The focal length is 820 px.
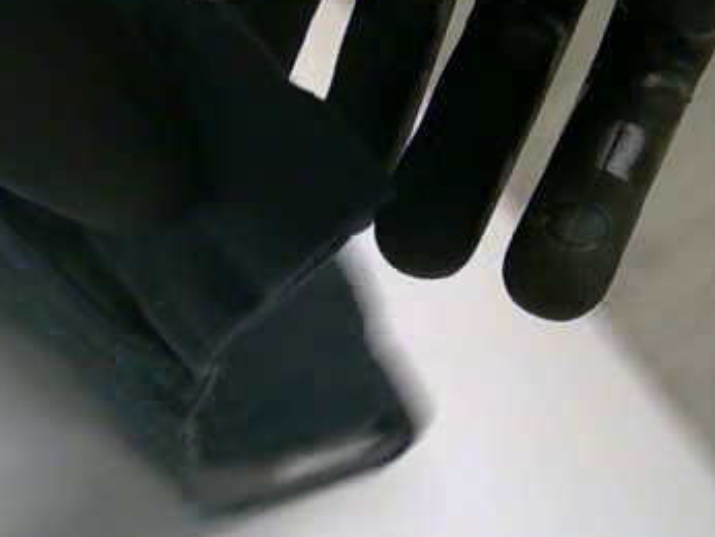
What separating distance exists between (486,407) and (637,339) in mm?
271

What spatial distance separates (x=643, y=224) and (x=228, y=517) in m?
0.507

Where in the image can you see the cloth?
(253, 236)

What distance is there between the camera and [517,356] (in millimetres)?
601

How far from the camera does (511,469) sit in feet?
1.633

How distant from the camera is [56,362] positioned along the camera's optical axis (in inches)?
12.99

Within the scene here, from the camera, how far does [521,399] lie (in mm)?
564

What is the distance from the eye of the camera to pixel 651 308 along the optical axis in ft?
2.387

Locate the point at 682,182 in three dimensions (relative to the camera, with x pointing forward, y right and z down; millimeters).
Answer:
(698, 271, -71)

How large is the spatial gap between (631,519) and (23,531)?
1.389 feet

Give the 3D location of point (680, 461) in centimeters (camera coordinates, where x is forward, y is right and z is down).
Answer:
(67.4, 26.3, 15.8)

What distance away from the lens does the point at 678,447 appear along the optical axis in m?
0.692

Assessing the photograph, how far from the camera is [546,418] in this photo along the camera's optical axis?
569mm

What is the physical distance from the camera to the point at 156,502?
0.320m

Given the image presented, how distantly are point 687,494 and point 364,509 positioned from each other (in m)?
0.362
